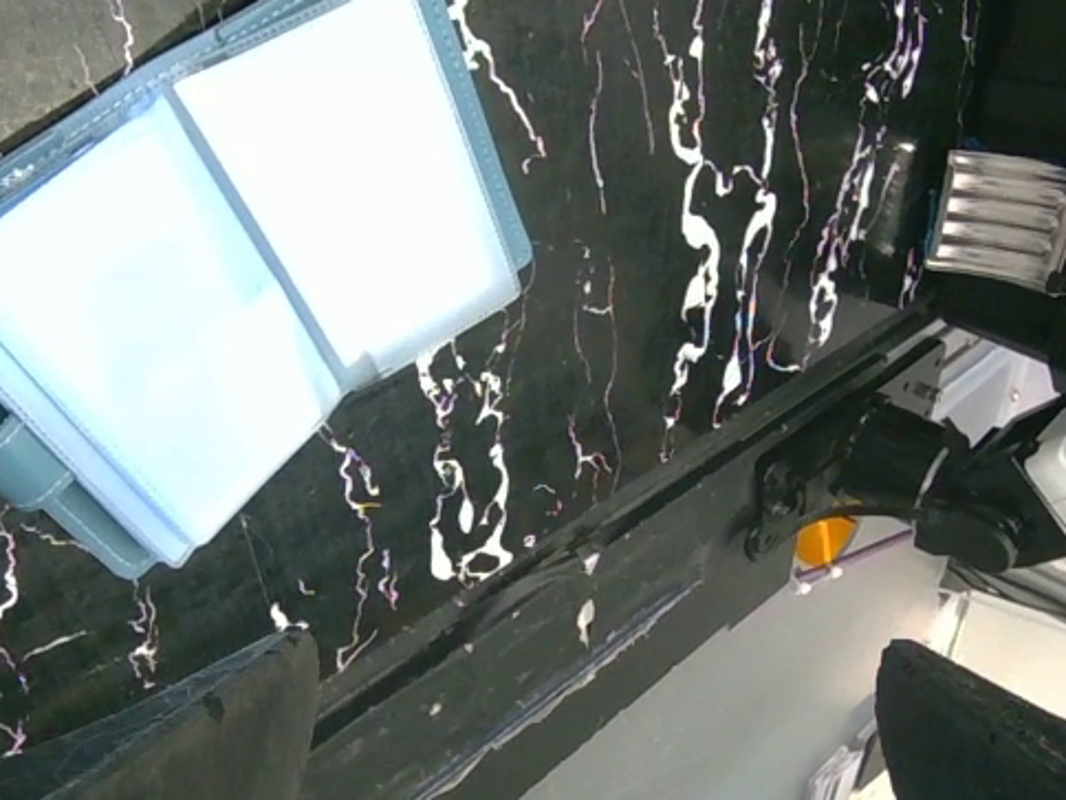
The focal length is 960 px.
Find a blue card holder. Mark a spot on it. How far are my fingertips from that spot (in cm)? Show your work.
Where the fingertips would meet: pixel (590, 652), depth ≈ 14.9 cm
Blue card holder: pixel (133, 307), depth ≈ 22.1 cm
Forward = object depth − fingertip depth = 22.1 − 14.9 = 7.2 cm
Right of the fingertips ≈ -10.8 cm
Down from the fingertips ≈ -7.2 cm
Total distance = √(forward² + right² + down²) = √(7.2² + (-10.8)² + (-7.2)²) = 14.8 cm
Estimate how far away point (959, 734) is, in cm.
11.4
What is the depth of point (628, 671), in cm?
51.2
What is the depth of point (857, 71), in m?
0.42
